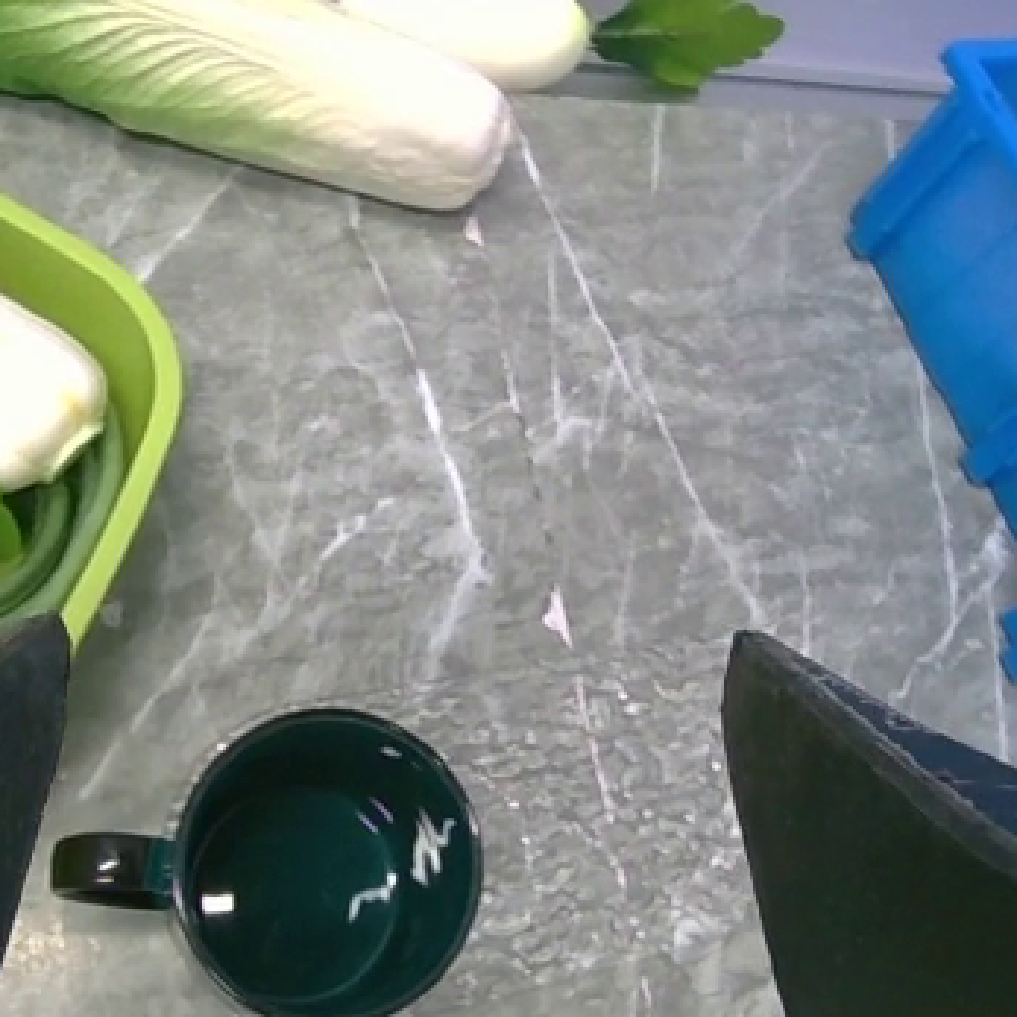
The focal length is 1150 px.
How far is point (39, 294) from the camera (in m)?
0.412
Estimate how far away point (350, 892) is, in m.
0.396
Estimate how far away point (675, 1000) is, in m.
0.422
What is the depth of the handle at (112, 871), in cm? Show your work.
True size ≈ 3.4 cm
Endpoints: (51, 871), (171, 871)
Size in pixels = 171 − 51 = 120 px
Depth = focal length × true size / size in pixels = 1150 × 3.4 / 120 = 32.6 cm
